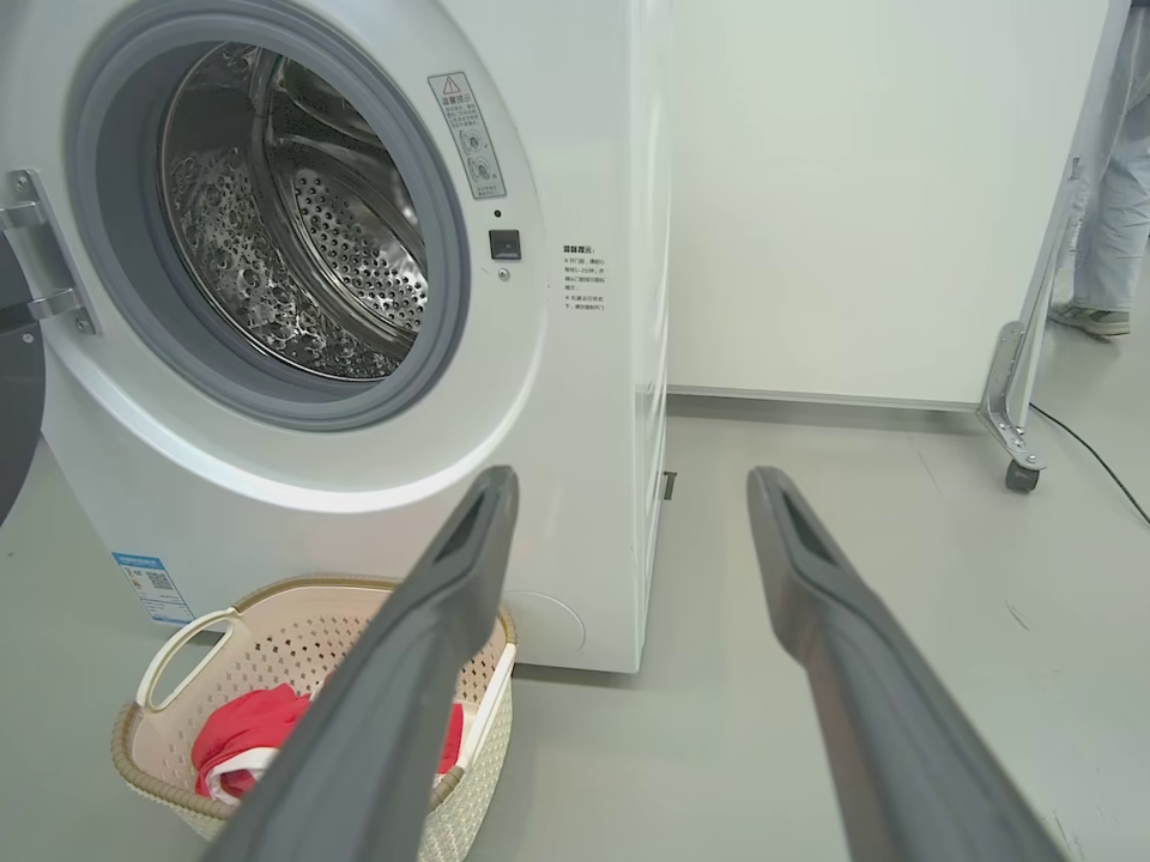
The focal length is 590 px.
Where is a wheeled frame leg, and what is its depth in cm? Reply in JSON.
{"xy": [1027, 462], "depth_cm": 86.6}
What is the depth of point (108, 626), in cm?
68.5
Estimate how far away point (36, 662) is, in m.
0.64
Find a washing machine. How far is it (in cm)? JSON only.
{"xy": [255, 235], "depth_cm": 71.3}
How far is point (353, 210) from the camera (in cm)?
74.8
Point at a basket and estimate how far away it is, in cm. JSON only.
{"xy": [298, 624], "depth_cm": 56.0}
